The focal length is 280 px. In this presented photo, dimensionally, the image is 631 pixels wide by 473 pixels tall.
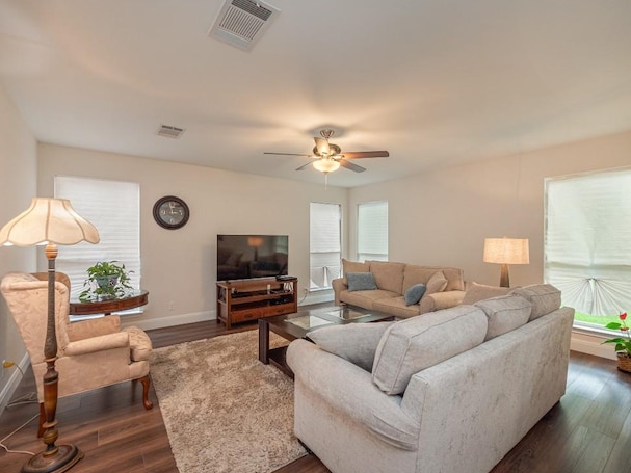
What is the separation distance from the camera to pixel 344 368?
1.46 meters

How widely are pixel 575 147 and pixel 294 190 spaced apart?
4.37 meters

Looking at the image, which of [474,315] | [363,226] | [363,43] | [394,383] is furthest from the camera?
[363,226]

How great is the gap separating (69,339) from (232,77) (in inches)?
95.2

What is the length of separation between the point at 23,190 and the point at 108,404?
2326 millimetres

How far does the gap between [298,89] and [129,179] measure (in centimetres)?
320

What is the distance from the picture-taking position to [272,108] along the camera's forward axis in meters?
2.70

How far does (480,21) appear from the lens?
5.35 ft

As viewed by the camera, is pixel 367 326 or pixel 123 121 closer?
pixel 367 326

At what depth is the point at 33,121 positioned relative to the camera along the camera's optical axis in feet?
10.0

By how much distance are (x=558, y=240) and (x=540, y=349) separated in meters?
2.52

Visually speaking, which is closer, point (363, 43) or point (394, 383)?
point (394, 383)

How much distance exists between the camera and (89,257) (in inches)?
156

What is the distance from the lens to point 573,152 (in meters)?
3.50

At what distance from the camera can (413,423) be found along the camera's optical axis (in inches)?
45.1

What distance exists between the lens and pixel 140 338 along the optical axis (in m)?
2.55

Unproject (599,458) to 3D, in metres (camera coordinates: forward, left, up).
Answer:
(1.72, -1.79, -1.40)

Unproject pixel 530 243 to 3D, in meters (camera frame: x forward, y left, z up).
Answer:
(3.83, -2.96, -0.10)

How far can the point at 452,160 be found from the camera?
436cm

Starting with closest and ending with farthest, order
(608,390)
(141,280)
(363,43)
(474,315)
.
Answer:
(474,315) → (363,43) → (608,390) → (141,280)

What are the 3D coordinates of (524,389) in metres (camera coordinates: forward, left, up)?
(1.75, -1.33, -0.97)

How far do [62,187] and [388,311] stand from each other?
4.70 m

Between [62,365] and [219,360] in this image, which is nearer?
[62,365]
